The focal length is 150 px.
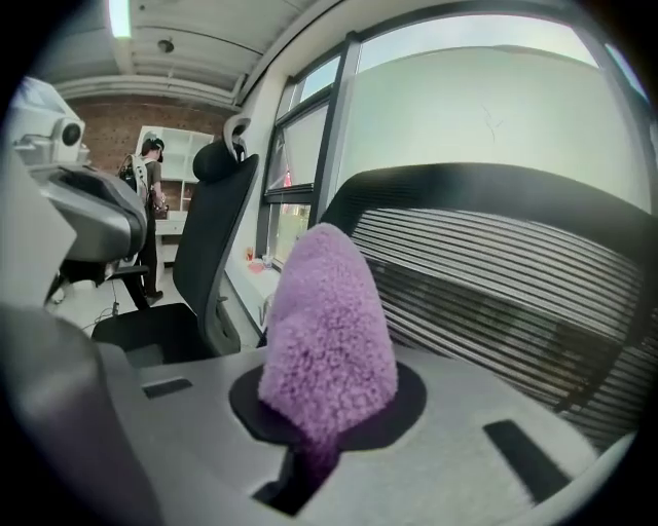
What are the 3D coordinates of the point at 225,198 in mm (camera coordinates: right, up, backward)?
(-262, 152, -331)

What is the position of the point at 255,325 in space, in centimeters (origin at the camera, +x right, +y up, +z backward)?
(-58.3, -51.0, -108.3)

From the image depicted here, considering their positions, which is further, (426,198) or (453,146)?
(453,146)

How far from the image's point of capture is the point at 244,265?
1430mm

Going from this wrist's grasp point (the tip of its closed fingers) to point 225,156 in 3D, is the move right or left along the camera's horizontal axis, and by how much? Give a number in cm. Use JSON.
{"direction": "left", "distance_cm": 26.4}

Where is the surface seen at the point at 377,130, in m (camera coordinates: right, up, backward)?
(0.262, 0.717, -0.700)

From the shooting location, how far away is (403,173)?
12.6 centimetres

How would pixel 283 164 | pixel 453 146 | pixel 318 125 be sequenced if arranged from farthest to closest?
pixel 283 164, pixel 318 125, pixel 453 146

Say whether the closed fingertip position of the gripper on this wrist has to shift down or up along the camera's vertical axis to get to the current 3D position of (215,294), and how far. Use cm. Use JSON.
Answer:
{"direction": "down", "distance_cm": 3.1}

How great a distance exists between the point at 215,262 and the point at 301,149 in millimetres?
1381

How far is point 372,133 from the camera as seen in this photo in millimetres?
725

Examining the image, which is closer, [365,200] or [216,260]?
[365,200]

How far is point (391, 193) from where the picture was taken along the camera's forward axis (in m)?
0.135

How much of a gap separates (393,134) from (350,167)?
12.39 inches

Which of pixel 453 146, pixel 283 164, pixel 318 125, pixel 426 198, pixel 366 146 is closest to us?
pixel 426 198

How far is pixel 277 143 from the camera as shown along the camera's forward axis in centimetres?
139.1

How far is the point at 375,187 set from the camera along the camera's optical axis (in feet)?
0.471

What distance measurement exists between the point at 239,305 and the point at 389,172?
5.602 feet

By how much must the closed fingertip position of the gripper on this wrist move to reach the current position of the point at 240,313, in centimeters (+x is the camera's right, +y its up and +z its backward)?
(-84.8, -46.1, -119.4)

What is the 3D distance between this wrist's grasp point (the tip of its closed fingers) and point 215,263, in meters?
0.326

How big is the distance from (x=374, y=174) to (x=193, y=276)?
50.5cm

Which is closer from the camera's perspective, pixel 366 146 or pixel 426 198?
pixel 426 198

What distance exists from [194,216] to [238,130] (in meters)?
0.324

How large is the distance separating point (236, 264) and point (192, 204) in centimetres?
105.8

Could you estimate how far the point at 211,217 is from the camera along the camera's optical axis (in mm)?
357

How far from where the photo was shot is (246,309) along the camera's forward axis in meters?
1.244

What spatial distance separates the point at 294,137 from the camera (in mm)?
1305
